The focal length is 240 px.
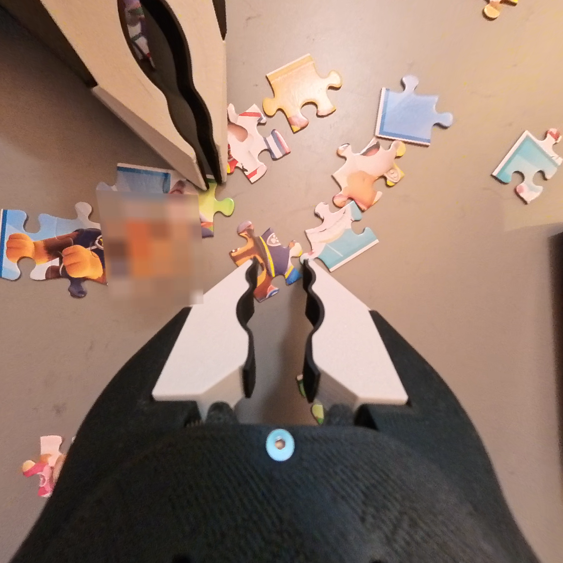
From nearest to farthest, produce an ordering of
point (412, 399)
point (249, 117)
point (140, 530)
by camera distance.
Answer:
point (140, 530) < point (412, 399) < point (249, 117)

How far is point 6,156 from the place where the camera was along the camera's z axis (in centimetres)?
14.7

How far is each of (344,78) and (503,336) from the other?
0.206 m

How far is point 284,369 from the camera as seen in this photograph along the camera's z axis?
0.159m

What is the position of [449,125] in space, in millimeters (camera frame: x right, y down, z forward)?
(113, -105, 159)

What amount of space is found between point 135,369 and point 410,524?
0.073 metres

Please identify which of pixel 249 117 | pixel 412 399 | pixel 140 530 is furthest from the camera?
pixel 249 117

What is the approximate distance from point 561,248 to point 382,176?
0.136 meters

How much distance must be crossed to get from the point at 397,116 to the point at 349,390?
0.584 feet

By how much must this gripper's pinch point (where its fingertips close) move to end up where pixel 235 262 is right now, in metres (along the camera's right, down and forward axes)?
(-0.030, 0.002, 0.004)

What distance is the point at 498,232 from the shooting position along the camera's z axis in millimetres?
163

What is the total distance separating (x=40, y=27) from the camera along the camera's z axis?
7.9cm

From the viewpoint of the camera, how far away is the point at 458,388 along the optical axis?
164 mm

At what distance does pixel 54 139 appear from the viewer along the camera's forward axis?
148 mm

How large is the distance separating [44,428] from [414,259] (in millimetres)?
268

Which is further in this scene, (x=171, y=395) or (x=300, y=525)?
(x=171, y=395)

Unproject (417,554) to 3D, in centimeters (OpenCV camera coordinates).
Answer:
(2.1, 4.3, 3.7)

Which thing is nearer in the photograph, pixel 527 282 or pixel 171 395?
pixel 171 395

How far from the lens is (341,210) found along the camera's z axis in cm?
15.9

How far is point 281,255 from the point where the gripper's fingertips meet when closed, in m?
0.006

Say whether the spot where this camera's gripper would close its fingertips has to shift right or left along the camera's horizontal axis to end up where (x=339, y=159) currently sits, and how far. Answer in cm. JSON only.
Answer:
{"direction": "right", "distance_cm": 3.9}

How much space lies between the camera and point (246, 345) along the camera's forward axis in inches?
3.05

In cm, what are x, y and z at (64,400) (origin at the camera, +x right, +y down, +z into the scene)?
(-14.1, 7.7, 15.3)

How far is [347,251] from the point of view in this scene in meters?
0.159

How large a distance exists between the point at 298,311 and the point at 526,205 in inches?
6.83

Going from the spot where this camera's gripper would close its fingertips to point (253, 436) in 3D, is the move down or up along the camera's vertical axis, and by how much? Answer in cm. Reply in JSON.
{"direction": "down", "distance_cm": 4.8}

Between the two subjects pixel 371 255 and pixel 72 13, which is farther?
pixel 371 255
